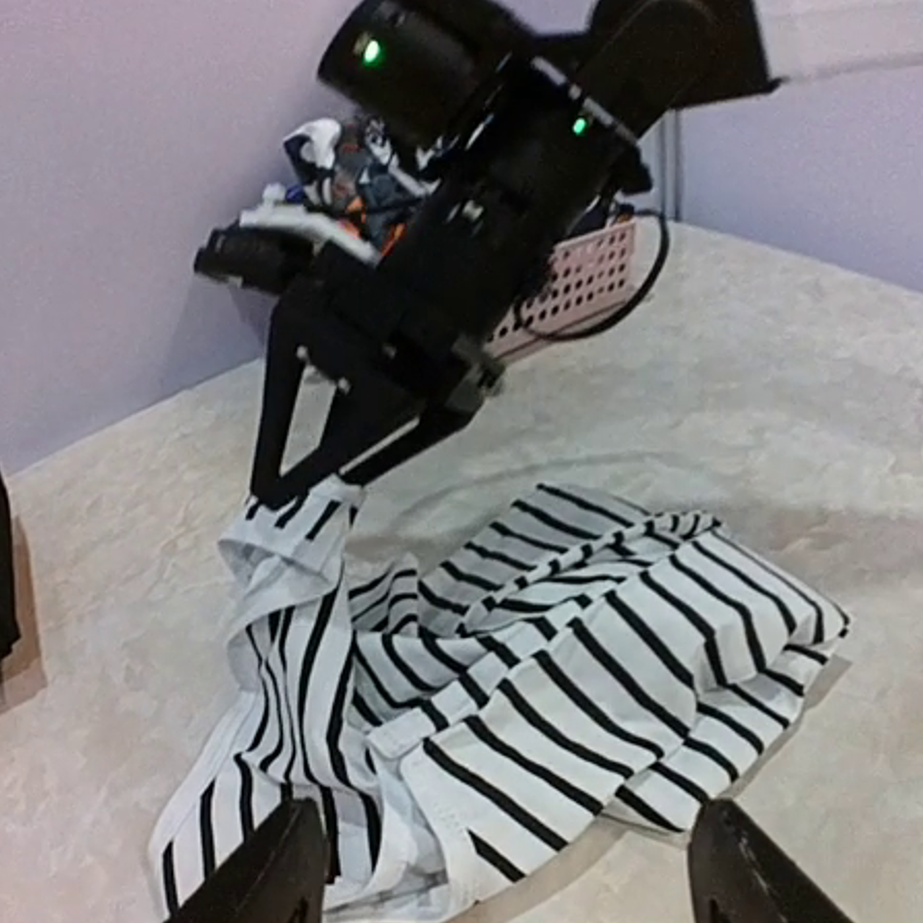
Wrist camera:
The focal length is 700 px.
[request] Along the direction of approach, how far does the striped garment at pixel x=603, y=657 lie ahead of the tips?
[reply] 5.8in.
[request] does the gripper need to shift left to line up with the striped garment
Write 1 for yes and 0 for no.
[reply] 0
